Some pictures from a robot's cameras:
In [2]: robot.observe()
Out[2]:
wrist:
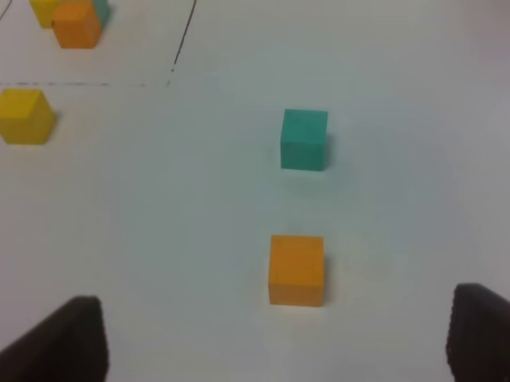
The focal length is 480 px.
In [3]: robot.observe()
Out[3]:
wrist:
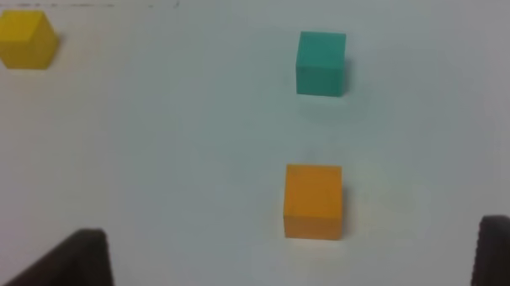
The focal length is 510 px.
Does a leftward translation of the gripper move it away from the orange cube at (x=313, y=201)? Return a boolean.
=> true
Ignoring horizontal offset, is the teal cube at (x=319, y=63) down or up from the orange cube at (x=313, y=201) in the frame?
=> up
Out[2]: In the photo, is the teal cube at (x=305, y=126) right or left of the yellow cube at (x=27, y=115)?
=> right
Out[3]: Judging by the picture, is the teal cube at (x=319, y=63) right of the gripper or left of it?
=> right
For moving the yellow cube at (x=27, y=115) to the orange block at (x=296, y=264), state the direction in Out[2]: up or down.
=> down
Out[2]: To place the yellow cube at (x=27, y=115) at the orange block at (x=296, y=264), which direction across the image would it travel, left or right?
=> right
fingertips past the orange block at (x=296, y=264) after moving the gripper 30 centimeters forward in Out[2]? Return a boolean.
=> true
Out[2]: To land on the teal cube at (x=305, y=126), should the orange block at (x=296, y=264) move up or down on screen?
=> up
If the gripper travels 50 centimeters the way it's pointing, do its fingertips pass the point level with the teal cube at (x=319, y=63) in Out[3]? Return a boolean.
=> true
